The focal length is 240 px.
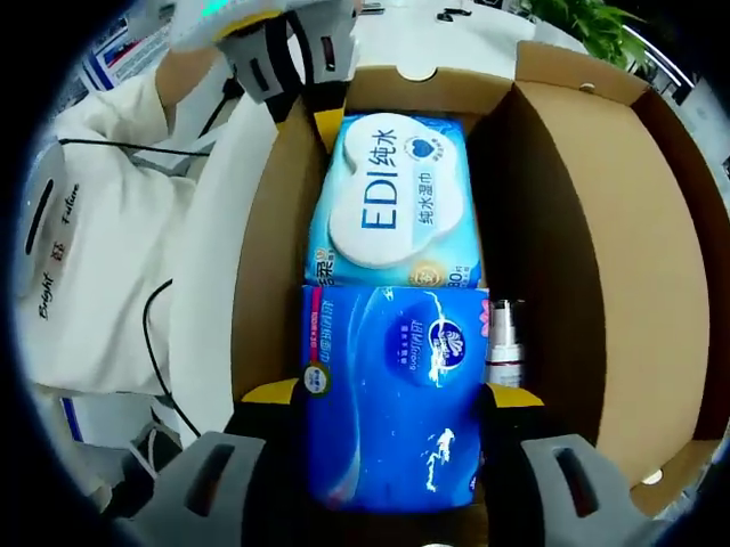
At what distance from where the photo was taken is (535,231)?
0.13 metres

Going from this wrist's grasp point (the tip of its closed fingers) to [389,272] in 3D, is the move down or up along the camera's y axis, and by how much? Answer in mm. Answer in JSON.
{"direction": "up", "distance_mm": 58}

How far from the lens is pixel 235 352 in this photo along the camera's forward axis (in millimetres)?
85

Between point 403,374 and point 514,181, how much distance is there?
15.0 centimetres

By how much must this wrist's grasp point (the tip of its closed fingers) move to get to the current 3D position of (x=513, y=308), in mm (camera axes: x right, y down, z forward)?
(72, -36, 10)

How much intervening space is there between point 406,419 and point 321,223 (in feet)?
0.36

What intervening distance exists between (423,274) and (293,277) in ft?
0.24

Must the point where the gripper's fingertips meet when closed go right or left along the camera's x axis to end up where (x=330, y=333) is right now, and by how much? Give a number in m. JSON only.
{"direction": "left", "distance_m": 0.036}

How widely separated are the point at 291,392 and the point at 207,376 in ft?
0.46

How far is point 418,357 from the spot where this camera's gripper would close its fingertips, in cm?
3.1

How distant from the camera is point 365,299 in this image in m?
0.11

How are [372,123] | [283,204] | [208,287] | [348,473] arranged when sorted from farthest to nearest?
[208,287] > [372,123] > [283,204] > [348,473]

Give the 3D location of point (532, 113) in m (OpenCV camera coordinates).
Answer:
(0.099, -0.110, 0.108)

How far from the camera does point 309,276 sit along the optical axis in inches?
4.99

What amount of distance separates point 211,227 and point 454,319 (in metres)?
0.23

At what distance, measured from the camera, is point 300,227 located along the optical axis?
137 millimetres

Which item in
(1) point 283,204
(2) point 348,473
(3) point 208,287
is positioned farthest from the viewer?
(3) point 208,287

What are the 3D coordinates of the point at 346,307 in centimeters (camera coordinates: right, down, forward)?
(-1.7, 1.4, 11.1)

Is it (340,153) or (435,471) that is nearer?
(435,471)

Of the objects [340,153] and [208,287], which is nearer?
[340,153]

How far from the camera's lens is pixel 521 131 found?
12.4 centimetres

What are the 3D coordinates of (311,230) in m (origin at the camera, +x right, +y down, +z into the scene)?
(-0.042, -0.028, 0.134)

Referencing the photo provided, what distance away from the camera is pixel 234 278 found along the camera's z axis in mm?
177

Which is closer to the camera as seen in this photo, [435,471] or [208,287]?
[435,471]

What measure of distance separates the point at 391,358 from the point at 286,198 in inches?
3.92

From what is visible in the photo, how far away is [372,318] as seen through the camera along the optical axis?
0.11m

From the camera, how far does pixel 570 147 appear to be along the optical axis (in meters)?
0.09
